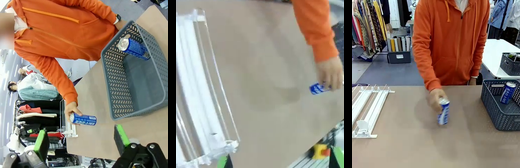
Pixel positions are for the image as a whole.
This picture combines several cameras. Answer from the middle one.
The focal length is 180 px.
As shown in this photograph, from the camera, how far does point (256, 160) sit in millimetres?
495

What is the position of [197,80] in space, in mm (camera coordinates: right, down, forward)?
(-157, -9, 437)

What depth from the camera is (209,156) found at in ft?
1.326

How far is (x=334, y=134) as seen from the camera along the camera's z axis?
3.151ft

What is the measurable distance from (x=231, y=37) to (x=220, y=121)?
9.73 inches

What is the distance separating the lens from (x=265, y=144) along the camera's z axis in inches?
20.76

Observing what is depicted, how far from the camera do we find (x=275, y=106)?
58.3 cm

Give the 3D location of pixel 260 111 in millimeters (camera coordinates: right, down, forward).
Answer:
(0, 82, 541)

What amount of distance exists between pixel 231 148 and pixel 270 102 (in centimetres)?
20.0

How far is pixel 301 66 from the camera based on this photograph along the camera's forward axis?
2.316 ft

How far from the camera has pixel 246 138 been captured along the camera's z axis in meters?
0.493

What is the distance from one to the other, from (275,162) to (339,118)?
0.456 m

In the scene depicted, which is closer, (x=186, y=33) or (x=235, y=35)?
(x=186, y=33)

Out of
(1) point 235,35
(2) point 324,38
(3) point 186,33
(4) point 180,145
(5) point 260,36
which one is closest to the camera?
(4) point 180,145

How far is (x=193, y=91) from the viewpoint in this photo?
426 mm

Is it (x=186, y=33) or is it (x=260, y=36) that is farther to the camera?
(x=260, y=36)

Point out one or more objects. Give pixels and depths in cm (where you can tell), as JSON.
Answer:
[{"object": "held can", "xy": [320, 88]}, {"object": "dispenser", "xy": [179, 91], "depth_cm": 40.5}]

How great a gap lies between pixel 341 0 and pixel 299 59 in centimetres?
90.2
